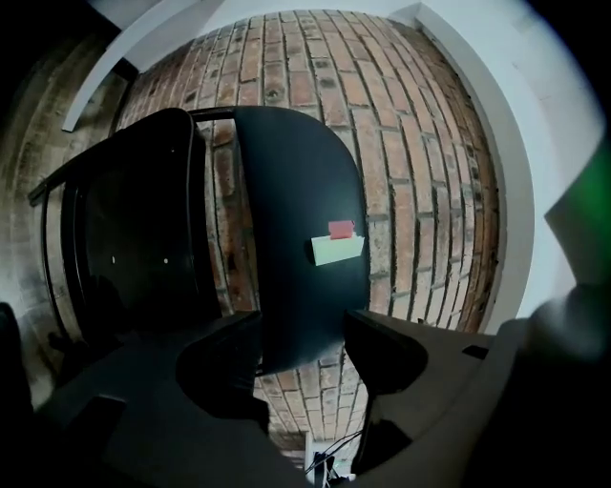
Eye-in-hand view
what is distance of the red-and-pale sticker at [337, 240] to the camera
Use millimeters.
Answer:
201 millimeters
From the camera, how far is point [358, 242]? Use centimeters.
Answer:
20.7 centimeters
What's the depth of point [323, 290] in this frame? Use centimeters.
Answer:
20.3 centimeters
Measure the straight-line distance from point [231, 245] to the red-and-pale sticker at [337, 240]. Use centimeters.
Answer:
19.7 centimeters
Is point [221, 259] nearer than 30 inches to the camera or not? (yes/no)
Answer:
Yes
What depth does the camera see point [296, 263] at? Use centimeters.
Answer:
19.5 centimeters
